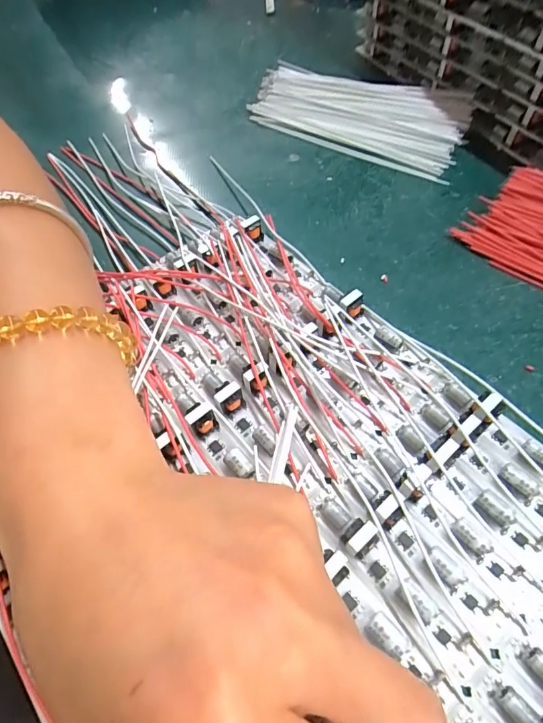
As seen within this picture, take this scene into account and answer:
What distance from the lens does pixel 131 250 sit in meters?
0.250

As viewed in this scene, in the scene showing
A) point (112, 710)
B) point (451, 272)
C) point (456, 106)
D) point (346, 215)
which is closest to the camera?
point (112, 710)

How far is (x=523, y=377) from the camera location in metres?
0.192

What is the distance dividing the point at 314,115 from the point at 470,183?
0.116 m

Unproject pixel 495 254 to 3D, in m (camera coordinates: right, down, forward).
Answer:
(0.118, -0.057, 0.227)

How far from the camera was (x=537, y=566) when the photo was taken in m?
0.152

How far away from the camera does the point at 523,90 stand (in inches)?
9.91

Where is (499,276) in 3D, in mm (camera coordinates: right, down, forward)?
(117, -44, 222)

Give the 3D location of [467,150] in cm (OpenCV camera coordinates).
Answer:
(12.3, -13.3, 27.1)

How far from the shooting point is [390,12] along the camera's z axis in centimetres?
29.2

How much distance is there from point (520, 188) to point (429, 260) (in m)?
0.062

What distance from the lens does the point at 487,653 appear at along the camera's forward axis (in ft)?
0.458

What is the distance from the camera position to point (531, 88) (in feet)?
0.809

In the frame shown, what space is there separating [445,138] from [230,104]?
0.492ft

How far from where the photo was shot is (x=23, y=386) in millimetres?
135

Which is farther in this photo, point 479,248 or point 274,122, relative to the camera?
point 274,122

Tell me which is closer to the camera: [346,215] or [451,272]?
[451,272]

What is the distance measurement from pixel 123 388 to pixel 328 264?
13.0 cm

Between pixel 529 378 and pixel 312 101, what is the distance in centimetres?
23.3

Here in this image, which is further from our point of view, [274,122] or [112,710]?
[274,122]

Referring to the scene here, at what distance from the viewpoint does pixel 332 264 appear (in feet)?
0.759

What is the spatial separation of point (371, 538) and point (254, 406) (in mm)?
72

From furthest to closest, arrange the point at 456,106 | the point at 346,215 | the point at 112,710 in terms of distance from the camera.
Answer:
the point at 456,106
the point at 346,215
the point at 112,710
